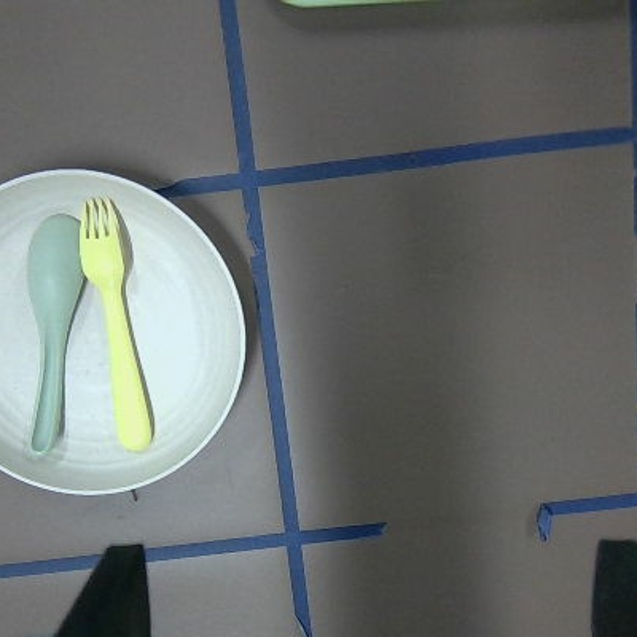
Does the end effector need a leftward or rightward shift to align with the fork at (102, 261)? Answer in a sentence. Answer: With the gripper as reference, the fork at (102, 261) sits to the left.
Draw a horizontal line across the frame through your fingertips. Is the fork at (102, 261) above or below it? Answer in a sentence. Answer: In the frame, the fork at (102, 261) is above the fingertips.
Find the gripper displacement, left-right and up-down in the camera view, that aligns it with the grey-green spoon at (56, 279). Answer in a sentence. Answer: The end effector points straight at the grey-green spoon at (56, 279) after shifting 17.7 centimeters left and 3.8 centimeters up.
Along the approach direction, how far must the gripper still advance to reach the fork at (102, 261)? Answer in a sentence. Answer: The approach-axis offset between the TCP and the fork at (102, 261) is 30.4 centimeters.
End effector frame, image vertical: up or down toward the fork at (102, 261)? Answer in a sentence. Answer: In the gripper's camera frame, the direction toward the fork at (102, 261) is up.
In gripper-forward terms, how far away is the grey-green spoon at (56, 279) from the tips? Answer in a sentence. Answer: In the pointing direction, the distance still to close between the jaws and the grey-green spoon at (56, 279) is 30.6 centimeters.
